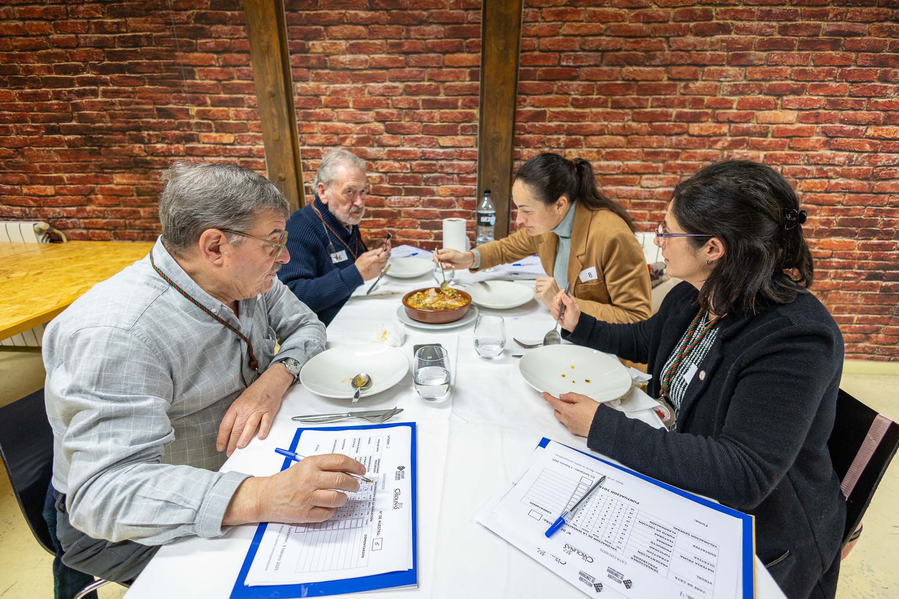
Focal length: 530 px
Operator: will need to grip the printed evaluation form at (354,522), how wide is it
Robot: 23.4 cm
Operator: I'd like the real length of the fork at (349,417), please.
Robot: 19.2 cm
Operator: Could you work out the distance between the printed evaluation form at (354,522) and the white dinner plate at (575,372)?
Robot: 57.8 cm
